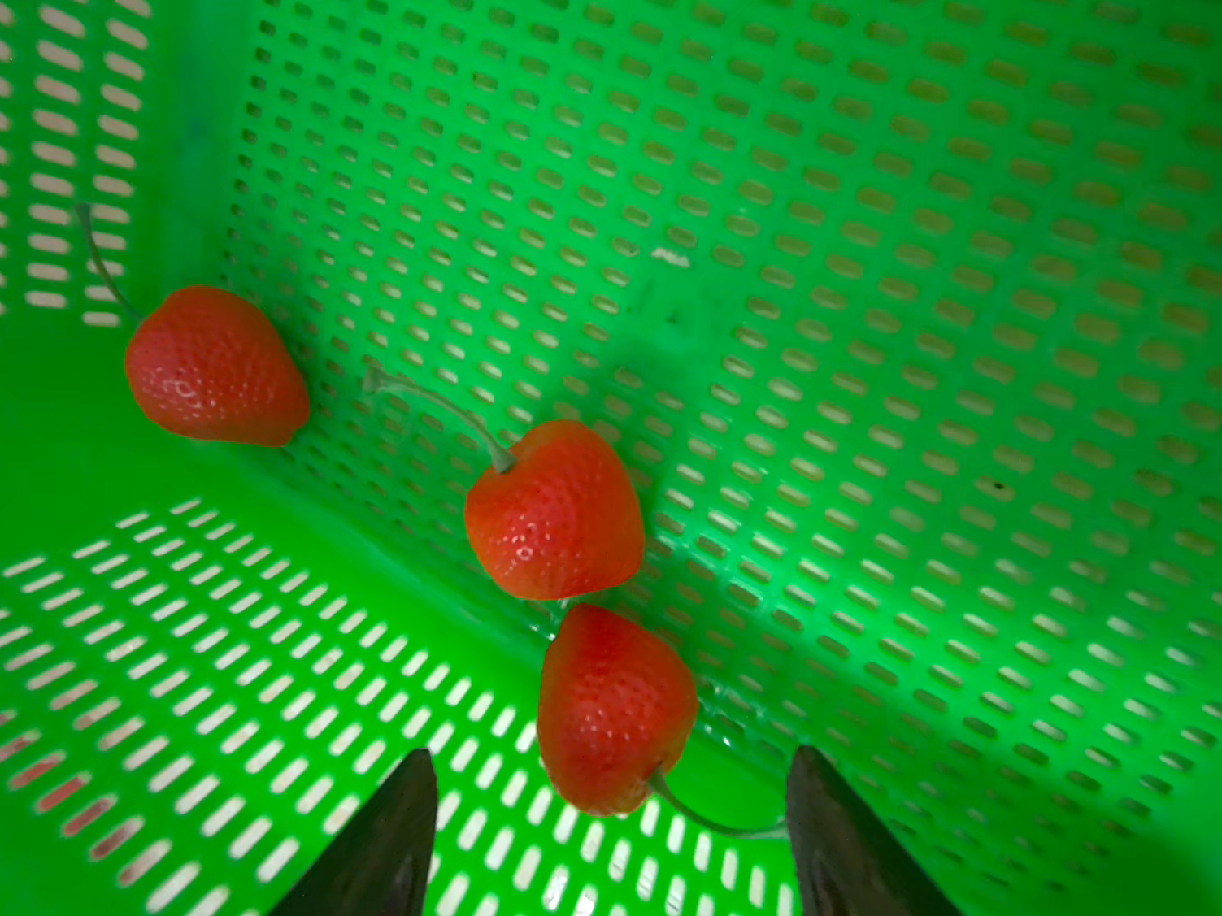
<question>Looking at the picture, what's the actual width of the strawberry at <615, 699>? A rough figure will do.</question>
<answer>43mm</answer>
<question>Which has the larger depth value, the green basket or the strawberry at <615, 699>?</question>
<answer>The strawberry</answer>
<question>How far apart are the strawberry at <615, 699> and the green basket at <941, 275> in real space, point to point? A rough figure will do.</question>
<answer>124mm</answer>
